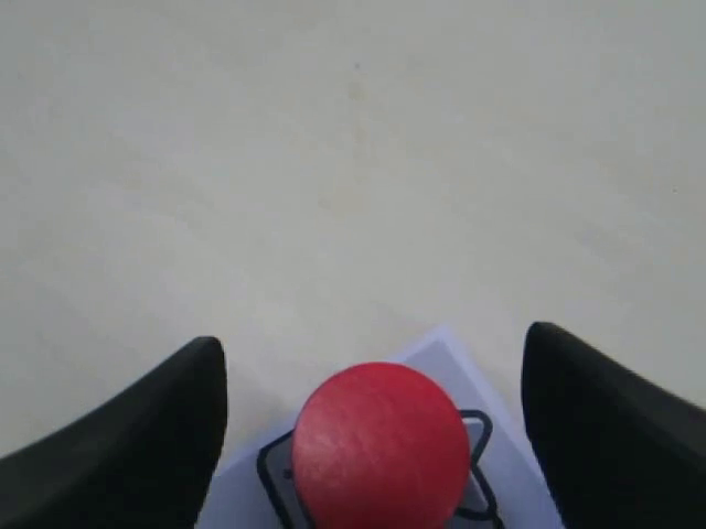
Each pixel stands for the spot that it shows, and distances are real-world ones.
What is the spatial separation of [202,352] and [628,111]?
179mm

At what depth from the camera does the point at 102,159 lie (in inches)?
8.06

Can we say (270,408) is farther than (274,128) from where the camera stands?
No

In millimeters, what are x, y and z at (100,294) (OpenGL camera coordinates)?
(-83, -17, -181)

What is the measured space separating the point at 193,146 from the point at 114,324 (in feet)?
0.235

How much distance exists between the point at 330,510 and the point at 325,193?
0.116m

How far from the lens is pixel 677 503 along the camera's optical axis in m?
0.065

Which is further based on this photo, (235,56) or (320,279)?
(235,56)

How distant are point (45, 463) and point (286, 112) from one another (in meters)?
0.162

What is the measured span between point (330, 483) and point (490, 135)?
5.62 inches

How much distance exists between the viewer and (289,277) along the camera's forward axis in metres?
0.180

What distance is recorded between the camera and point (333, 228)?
18.7 centimetres

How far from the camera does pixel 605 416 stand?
8.4 centimetres

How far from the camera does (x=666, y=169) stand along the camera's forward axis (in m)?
0.192

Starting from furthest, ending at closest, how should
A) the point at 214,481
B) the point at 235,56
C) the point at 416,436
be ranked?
the point at 235,56
the point at 214,481
the point at 416,436

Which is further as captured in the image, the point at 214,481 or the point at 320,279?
the point at 320,279

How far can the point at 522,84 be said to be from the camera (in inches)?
8.36

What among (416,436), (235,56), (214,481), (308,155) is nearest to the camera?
(416,436)

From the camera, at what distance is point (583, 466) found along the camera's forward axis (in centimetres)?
9.3

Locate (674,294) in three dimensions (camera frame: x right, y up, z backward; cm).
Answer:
(10.1, -1.6, -17.1)

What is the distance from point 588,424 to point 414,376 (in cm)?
3.4

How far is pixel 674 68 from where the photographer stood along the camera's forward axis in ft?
0.697

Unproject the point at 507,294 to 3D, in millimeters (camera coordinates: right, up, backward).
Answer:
(50, -17, -174)
